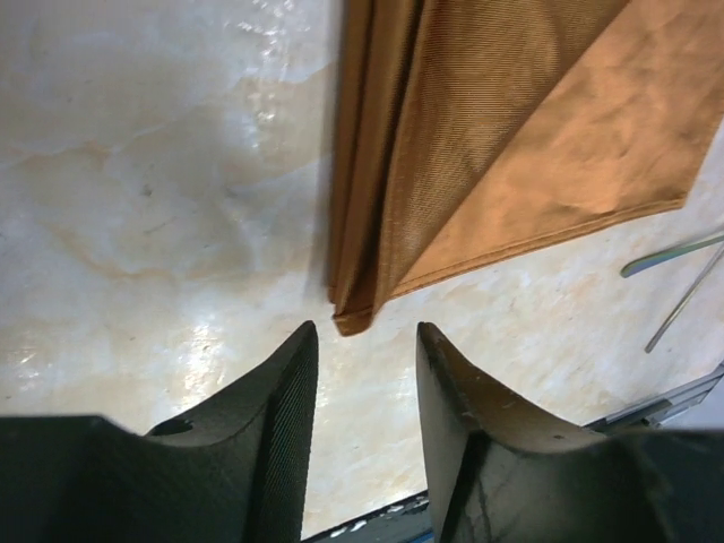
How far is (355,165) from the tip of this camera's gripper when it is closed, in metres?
0.053

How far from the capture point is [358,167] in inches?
6.02

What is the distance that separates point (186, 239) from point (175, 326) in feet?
0.104

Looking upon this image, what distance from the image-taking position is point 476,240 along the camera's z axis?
21.0 cm

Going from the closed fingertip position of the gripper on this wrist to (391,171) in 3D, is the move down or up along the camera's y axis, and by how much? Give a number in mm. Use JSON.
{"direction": "up", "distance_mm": 51}

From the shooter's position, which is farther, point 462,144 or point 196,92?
point 462,144

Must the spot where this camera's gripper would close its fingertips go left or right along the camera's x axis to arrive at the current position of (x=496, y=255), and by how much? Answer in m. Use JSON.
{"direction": "right", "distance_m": 0.060}

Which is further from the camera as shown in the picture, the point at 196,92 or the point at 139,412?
the point at 139,412

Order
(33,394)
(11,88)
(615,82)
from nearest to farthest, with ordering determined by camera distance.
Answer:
(11,88)
(33,394)
(615,82)

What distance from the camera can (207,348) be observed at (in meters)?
0.168

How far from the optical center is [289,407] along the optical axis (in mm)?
94

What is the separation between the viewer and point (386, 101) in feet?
0.463

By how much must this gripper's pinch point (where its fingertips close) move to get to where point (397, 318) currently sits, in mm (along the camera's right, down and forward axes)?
(14, 1, 67)

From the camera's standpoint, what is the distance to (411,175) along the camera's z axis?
0.542 ft

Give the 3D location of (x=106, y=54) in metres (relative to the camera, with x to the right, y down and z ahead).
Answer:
(-0.055, -0.047, 0.105)

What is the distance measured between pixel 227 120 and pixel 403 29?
0.175 ft

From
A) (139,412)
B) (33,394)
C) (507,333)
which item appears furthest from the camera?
(507,333)

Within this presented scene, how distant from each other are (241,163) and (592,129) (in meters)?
0.156

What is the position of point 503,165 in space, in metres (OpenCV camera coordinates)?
(0.056, -0.042, 0.193)

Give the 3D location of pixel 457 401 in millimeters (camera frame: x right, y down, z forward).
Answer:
(17, 23, 87)

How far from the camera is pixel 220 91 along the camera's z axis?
0.401ft

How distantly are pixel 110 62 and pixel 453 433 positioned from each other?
4.13 inches

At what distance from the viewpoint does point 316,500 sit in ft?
0.892

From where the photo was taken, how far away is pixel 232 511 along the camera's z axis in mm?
58

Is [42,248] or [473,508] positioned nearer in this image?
[473,508]

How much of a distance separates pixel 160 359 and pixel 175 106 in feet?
0.269
